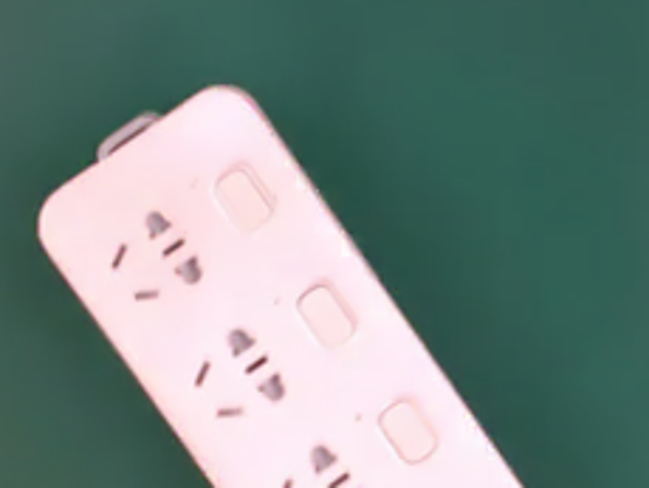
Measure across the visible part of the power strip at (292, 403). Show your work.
Actual size ~ 7.4 cm
Edges: (201, 468), (407, 324)
Size in the image = sqrt((407 - 201)**2 + (468 - 324)**2) = 251 px
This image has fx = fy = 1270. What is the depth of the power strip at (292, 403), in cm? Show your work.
Distance = focal length * actual size / size in the image = 1270 * 7.4 / 251 = 37.4 cm
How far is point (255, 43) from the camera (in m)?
0.402
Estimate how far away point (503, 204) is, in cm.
40.7
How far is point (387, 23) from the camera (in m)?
0.405
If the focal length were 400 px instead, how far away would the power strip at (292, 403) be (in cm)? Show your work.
Distance = focal length * actual size / size in the image = 400 * 7.4 / 251 = 11.8 cm
